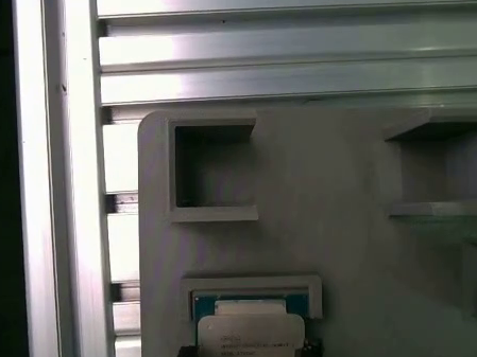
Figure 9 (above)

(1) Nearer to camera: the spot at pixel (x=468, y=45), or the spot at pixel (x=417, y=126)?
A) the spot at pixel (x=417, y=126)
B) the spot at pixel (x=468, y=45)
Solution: A)
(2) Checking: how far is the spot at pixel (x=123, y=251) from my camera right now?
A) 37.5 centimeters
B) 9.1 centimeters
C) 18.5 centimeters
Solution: C)
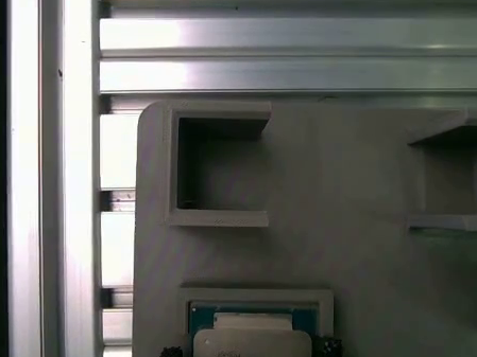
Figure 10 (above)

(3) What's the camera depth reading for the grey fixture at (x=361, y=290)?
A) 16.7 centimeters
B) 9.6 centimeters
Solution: A)
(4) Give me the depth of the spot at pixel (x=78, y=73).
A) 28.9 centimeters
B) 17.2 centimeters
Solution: B)
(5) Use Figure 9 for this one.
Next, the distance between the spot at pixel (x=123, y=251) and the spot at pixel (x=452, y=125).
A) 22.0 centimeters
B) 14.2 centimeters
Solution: B)
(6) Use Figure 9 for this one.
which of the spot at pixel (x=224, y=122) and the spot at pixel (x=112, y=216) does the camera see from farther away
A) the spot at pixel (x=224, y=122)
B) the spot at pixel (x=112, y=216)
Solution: B)
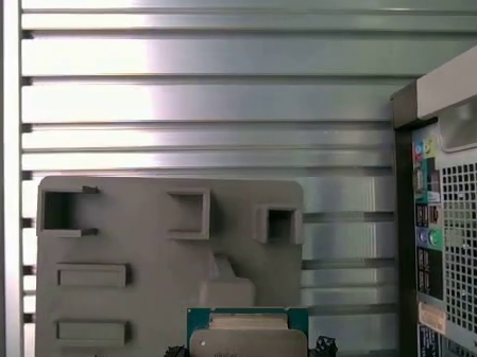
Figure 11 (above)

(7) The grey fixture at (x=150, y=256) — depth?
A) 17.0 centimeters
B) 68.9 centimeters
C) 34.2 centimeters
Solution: C)
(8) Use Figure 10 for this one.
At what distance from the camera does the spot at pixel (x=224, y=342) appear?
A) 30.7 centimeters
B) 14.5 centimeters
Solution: B)
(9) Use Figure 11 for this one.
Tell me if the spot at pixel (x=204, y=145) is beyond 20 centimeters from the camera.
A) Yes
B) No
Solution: A)
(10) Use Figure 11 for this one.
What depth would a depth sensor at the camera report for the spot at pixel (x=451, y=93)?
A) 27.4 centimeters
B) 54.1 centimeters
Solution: A)
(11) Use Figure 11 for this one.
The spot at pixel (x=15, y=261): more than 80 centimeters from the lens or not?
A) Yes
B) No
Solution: B)
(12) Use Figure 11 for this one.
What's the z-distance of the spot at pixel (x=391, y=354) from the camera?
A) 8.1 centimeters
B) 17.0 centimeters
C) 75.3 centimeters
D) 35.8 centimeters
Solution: D)
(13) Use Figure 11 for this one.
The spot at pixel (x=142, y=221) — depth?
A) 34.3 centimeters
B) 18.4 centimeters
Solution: A)
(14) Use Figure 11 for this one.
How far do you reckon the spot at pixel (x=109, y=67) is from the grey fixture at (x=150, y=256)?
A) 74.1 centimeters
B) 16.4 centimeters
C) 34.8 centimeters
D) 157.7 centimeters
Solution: B)
